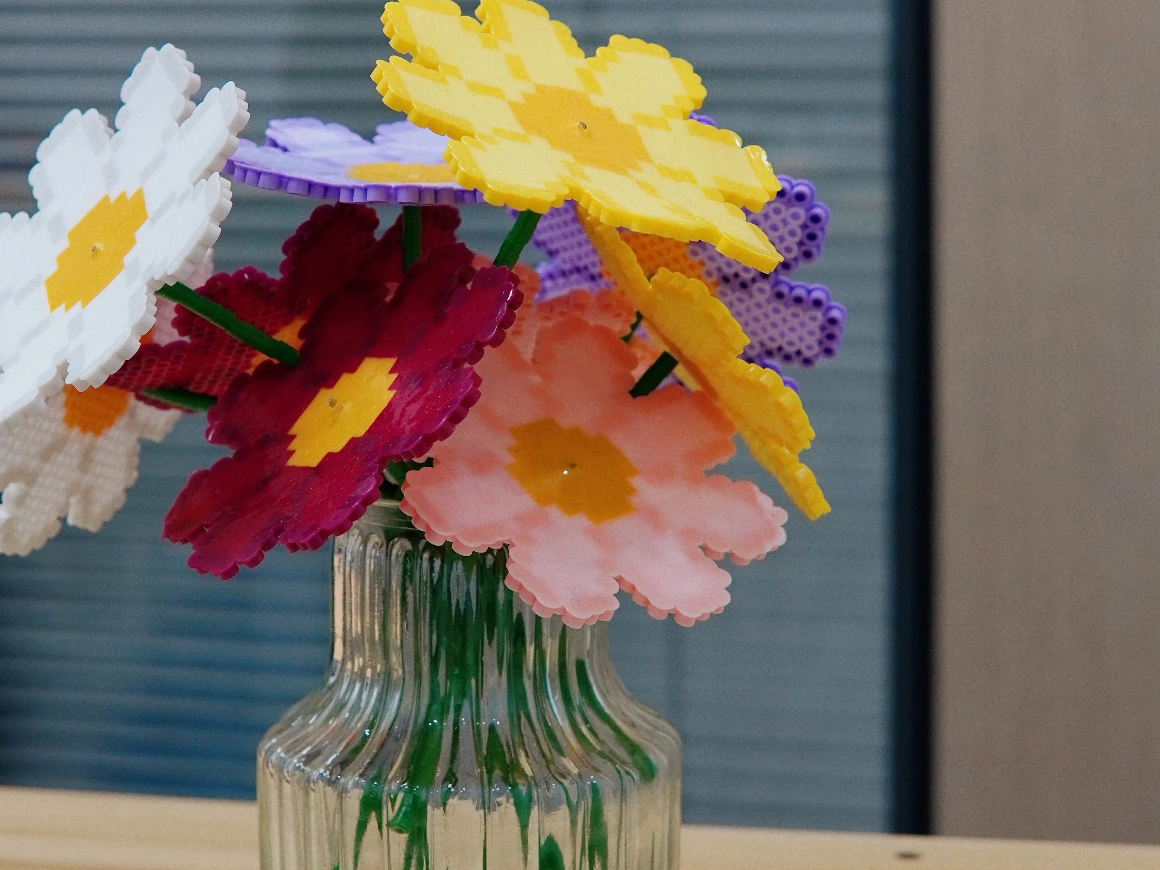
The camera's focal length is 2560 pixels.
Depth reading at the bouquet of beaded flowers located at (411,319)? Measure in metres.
0.462 meters
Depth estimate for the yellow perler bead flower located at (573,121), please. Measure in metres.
0.463 meters
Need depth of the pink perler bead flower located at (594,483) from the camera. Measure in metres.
0.469 meters
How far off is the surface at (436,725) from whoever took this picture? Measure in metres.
0.472 meters
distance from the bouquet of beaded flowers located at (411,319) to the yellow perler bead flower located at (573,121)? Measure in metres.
0.046 meters
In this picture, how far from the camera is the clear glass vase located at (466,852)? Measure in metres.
0.466 meters
